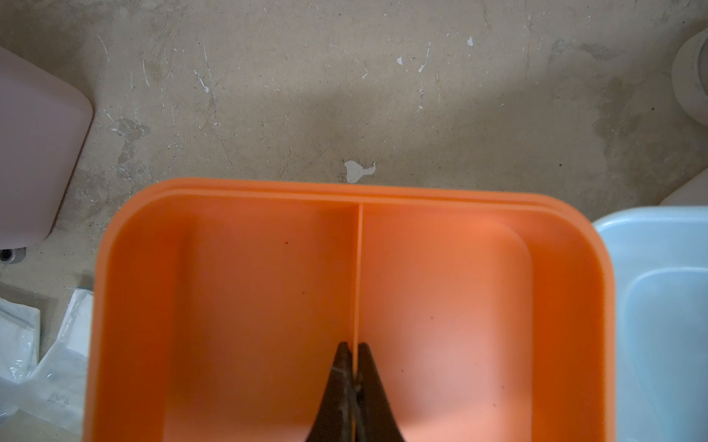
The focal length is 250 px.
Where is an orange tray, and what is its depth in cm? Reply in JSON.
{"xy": [244, 273], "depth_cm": 10.2}
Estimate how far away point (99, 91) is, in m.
0.245
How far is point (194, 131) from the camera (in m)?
0.242
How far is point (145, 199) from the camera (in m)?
0.074
